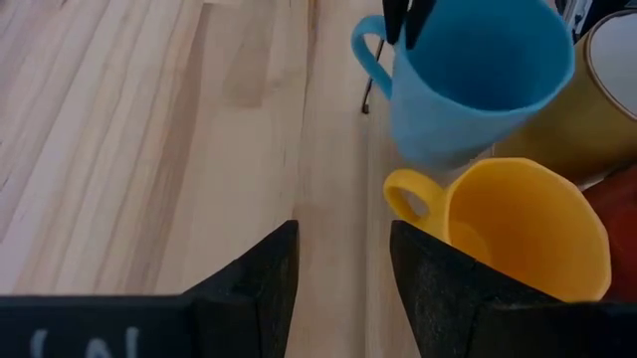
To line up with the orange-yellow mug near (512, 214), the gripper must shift right.
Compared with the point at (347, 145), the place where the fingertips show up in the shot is lower.
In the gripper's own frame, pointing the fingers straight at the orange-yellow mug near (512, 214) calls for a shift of 12 cm right and 4 cm down.
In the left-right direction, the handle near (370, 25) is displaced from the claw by 2 cm right.
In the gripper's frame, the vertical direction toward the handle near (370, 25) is up.
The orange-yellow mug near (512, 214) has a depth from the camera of 22 cm.
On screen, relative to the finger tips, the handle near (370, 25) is higher.
